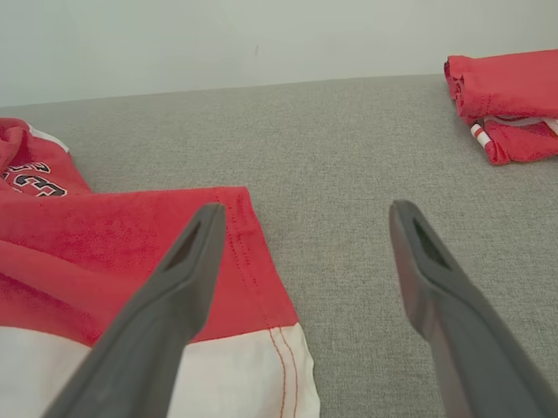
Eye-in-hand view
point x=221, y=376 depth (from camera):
18.7 cm.
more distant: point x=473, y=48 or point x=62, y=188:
Point x=473, y=48.
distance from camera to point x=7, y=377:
18.7 cm.
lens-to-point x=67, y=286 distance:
19.7 cm.
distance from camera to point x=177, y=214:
23.2 cm.
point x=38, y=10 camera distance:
64.3 cm.
